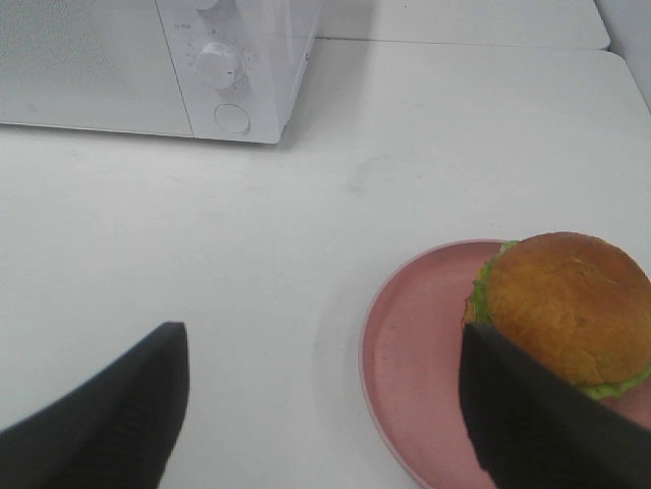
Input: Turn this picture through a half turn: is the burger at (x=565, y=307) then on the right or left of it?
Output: left
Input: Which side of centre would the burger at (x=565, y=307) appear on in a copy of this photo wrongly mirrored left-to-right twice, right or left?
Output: right
